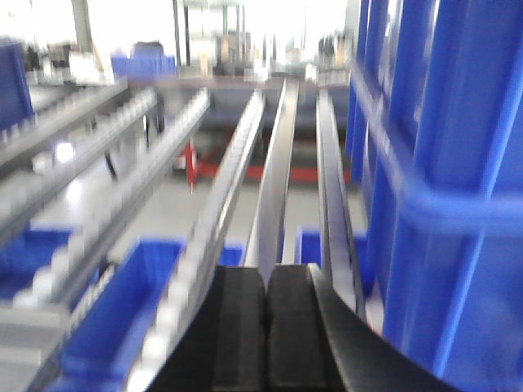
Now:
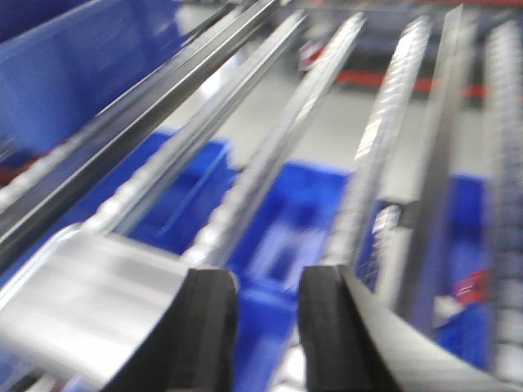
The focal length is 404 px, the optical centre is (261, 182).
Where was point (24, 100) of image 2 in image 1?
out of view
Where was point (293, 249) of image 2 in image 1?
hidden
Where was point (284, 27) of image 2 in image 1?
[136, 99]
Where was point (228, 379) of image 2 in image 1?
on the gripper
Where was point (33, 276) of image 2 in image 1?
out of view
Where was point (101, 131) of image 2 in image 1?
out of view
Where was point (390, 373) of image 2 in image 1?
on the gripper
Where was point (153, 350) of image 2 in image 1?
on the gripper
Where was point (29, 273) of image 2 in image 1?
out of view
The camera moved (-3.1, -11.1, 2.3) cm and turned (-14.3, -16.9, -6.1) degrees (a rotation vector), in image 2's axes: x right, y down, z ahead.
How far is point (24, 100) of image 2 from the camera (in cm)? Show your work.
Match in image 1: out of view, so can't triangulate
Depth by eye: about 57.0 cm
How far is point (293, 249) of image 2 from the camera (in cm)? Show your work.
Match in image 1: hidden, so can't triangulate
Depth by eye: about 108.1 cm
